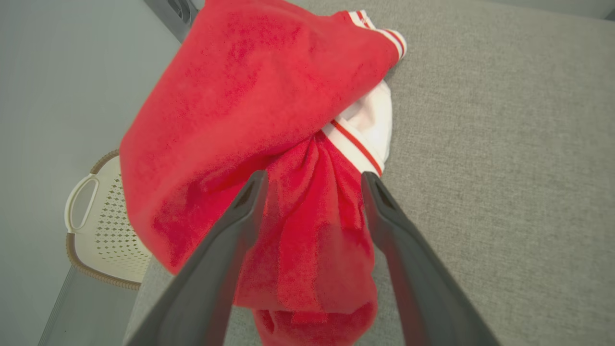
the spot at x=568, y=84/the spot at x=188, y=96 closer to camera	the spot at x=188, y=96
camera-nearest of the spot at x=454, y=249 and the spot at x=497, y=50	the spot at x=454, y=249
viewer distance to the spot at x=327, y=80	138 millimeters
